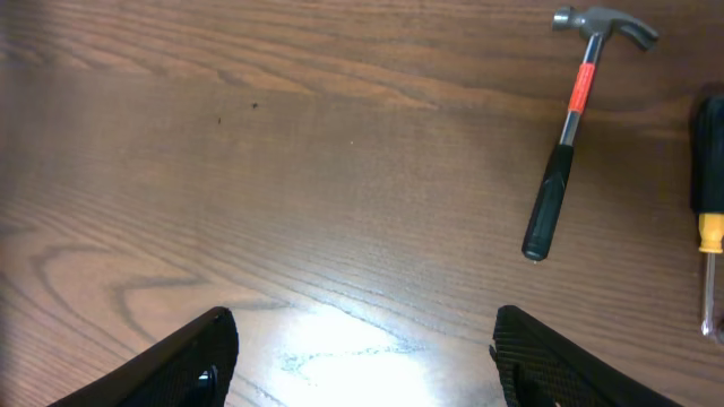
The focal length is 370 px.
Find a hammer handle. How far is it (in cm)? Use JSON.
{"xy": [551, 191], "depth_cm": 25.0}
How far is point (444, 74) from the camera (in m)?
0.29
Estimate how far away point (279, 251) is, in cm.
31.0
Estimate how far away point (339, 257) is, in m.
0.29
